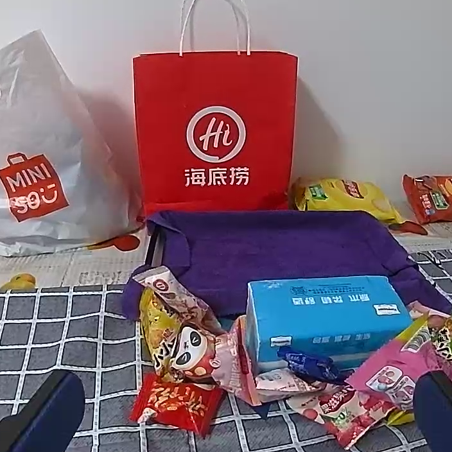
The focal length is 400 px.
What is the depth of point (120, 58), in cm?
54.4
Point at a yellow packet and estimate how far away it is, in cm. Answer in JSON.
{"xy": [326, 195], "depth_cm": 64.2}
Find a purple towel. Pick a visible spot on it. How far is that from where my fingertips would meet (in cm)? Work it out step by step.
Where the fingertips would meet: pixel (248, 364), depth ≈ 13.1 cm
Purple towel: pixel (216, 253), depth ≈ 55.0 cm
Forward = object depth - fingertip depth = 55.0 - 13.1 = 41.9 cm
Right of the fingertips ≈ -4.5 cm
Down from the fingertips ≈ -4.5 cm
Total distance = √(forward² + right² + down²) = √(41.9² + (-4.5)² + (-4.5)²) = 42.4 cm
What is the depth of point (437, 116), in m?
0.686
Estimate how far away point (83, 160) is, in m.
0.488
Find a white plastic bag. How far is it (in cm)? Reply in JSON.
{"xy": [26, 151], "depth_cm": 45.0}
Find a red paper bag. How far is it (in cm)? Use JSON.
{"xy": [216, 117], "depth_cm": 52.9}
